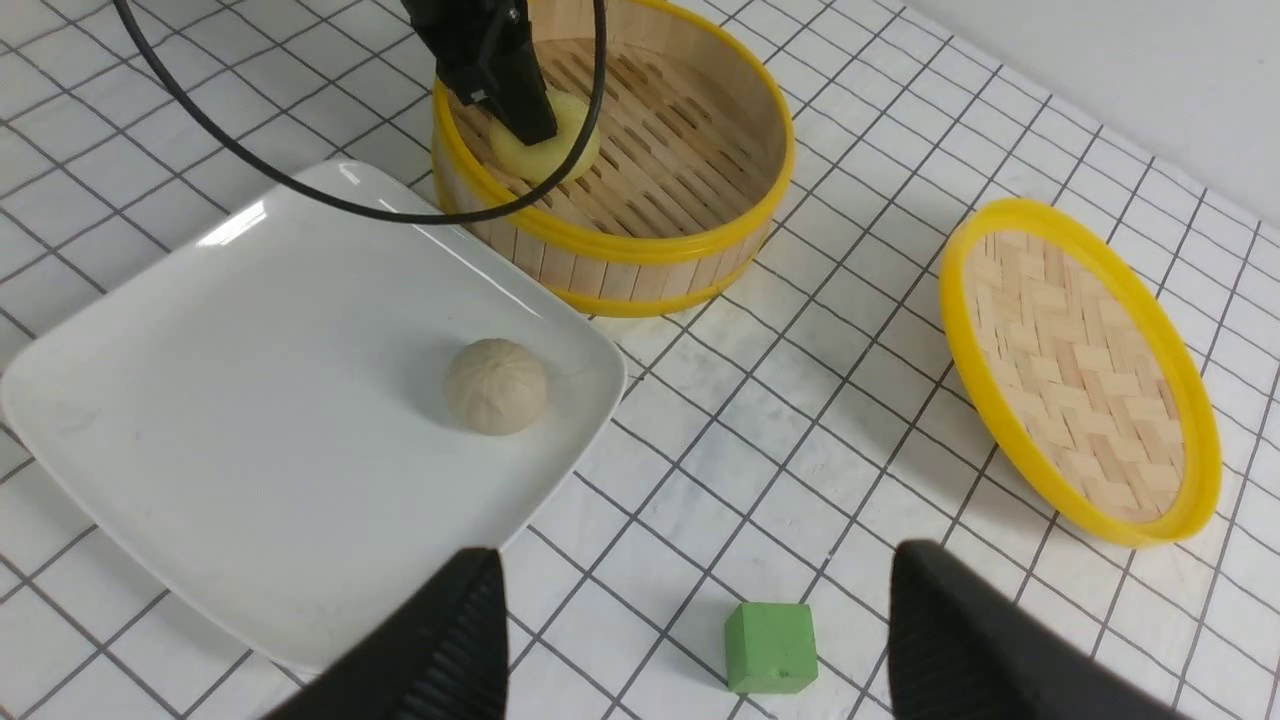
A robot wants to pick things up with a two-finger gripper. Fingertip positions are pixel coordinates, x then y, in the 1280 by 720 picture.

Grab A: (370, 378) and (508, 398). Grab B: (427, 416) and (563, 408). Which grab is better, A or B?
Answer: B

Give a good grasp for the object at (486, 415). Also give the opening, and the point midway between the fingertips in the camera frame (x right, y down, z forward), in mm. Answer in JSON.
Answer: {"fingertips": [[426, 394], [562, 407]], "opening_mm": 72, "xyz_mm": [-87, 13, 484]}

